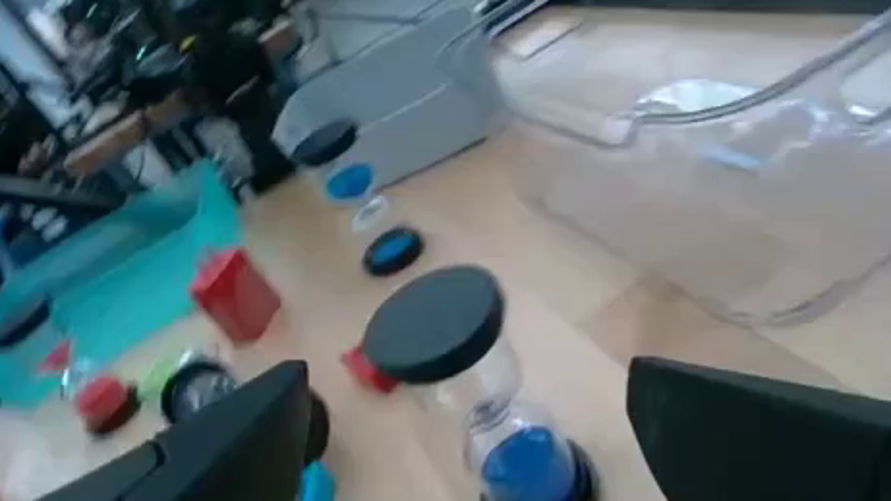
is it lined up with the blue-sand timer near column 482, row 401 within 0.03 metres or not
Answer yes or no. No
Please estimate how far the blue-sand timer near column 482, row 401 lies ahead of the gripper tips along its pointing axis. 3.3 inches
